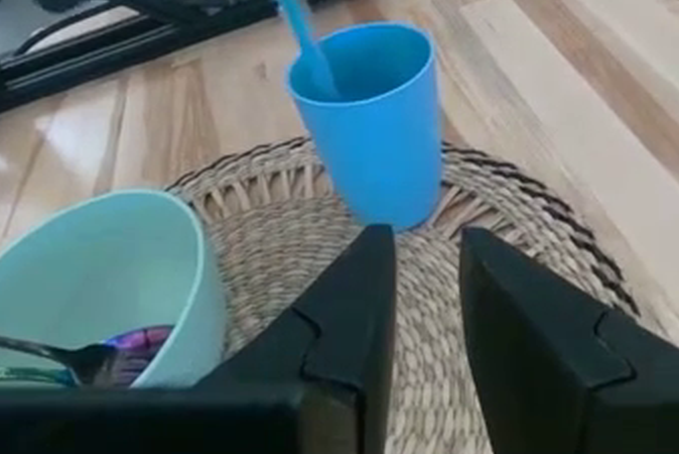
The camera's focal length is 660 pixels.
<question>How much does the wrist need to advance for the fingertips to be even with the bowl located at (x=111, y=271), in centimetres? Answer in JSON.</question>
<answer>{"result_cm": 21.4}</answer>
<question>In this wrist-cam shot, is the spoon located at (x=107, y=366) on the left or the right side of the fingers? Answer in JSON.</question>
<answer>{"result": "left"}</answer>
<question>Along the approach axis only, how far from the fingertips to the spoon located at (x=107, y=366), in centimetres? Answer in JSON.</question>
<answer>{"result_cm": 15.8}</answer>
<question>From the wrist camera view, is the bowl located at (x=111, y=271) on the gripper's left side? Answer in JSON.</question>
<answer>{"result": true}</answer>
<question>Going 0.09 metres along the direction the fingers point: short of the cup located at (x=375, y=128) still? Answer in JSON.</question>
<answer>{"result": true}</answer>
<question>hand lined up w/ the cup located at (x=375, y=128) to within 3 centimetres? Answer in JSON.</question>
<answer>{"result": false}</answer>
